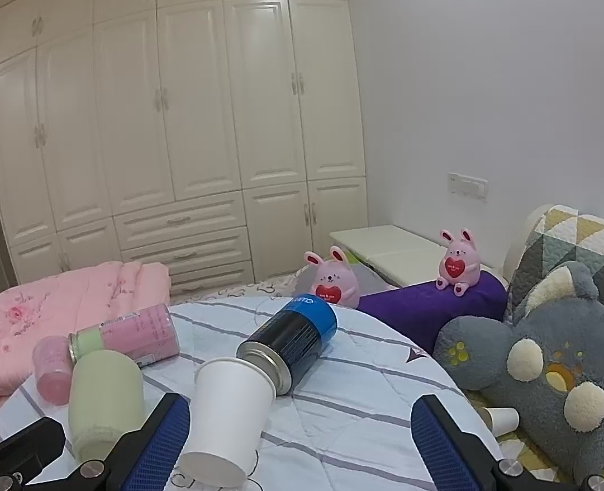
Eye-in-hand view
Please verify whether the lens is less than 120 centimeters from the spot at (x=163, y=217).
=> No
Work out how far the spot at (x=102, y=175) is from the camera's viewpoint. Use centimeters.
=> The z-distance from the camera to the spot at (x=102, y=175) is 175.1 centimeters.
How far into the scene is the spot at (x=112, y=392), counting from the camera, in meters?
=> The spot at (x=112, y=392) lies at roughly 0.244 meters from the camera.
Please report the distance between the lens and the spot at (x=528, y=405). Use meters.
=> Looking through the camera, the spot at (x=528, y=405) is about 0.534 meters away.
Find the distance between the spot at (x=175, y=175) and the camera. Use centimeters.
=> From the lens, the spot at (x=175, y=175) is about 188.5 centimeters away.
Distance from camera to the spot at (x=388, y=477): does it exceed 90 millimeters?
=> Yes
